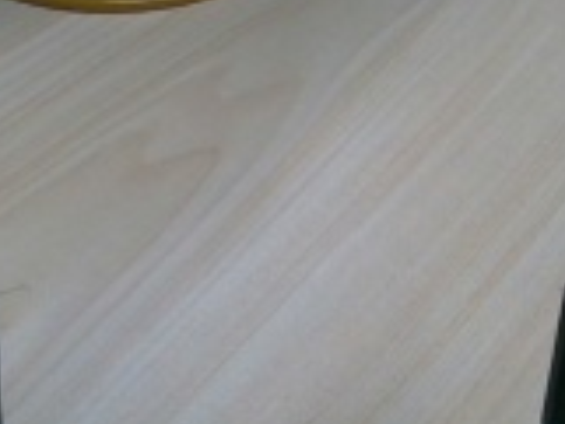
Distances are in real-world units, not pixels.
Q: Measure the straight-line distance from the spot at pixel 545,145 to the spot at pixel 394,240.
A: 6.4 cm
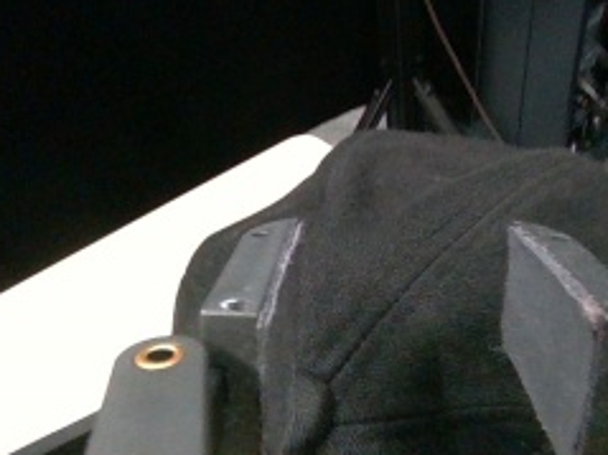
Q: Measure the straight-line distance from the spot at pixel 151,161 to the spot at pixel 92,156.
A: 12.7 cm
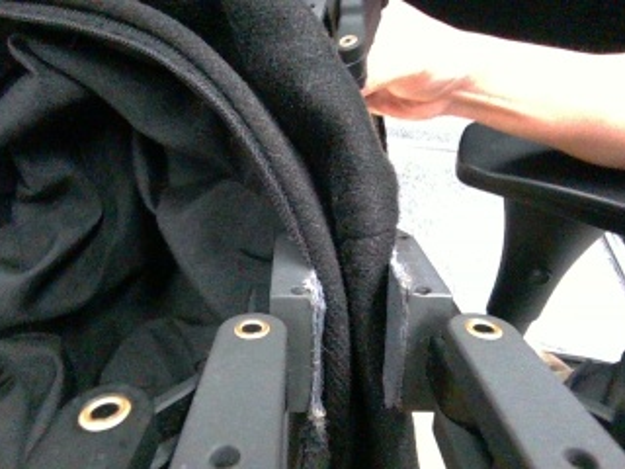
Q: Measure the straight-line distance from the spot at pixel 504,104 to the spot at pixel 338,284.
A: 25.8 cm
